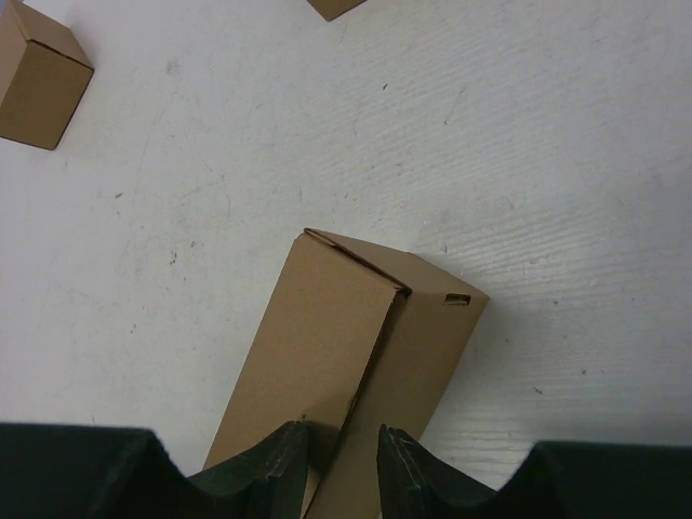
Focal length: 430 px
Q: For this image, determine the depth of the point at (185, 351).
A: 322 mm
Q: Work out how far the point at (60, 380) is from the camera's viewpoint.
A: 427 mm
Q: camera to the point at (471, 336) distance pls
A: 206 mm
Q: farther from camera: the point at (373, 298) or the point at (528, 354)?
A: the point at (528, 354)
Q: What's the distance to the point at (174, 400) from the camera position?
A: 324 mm
